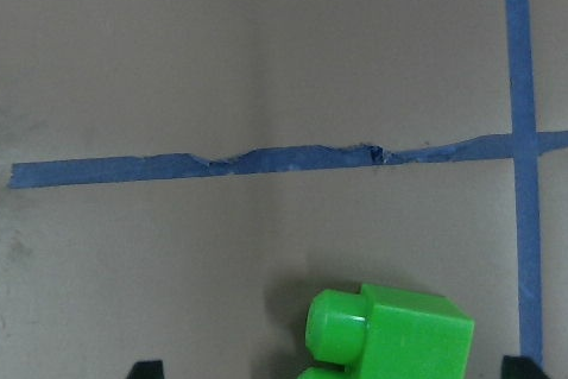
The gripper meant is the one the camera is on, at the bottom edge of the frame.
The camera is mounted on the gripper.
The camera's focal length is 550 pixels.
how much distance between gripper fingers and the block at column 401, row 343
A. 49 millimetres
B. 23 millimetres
A.
